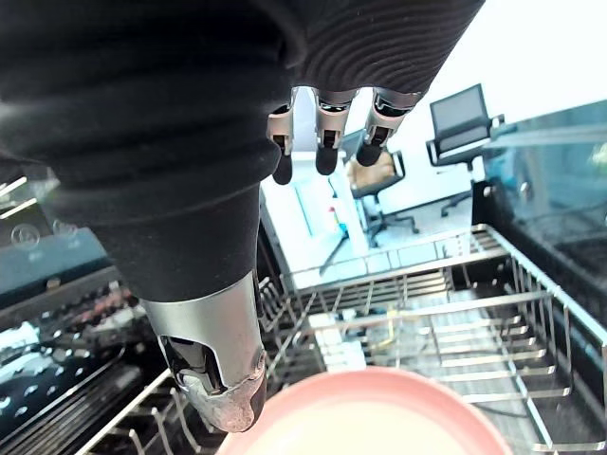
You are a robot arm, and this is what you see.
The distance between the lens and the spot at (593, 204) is 24.0 cm.
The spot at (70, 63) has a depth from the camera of 4.0 cm.
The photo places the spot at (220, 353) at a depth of 8.1 cm.
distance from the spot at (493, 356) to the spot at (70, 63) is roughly 33.3 cm
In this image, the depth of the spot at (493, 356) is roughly 26.0 cm.
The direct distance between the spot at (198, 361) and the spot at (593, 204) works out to 33.0 cm.
